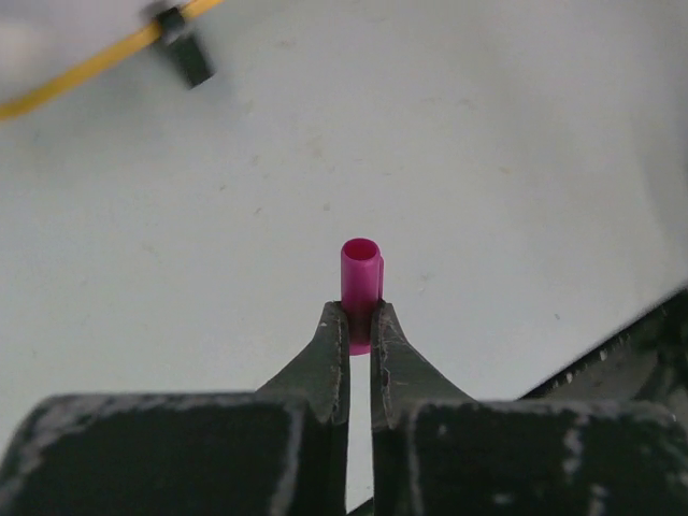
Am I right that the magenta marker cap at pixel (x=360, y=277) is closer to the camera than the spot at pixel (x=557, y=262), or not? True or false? true
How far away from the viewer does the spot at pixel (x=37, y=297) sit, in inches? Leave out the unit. 8.1
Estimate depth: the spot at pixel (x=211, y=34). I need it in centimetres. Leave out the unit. 22.7
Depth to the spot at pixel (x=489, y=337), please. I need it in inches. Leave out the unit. 11.0
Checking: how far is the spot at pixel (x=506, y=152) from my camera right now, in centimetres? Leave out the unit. 28.2
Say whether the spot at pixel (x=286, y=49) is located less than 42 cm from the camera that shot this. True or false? true
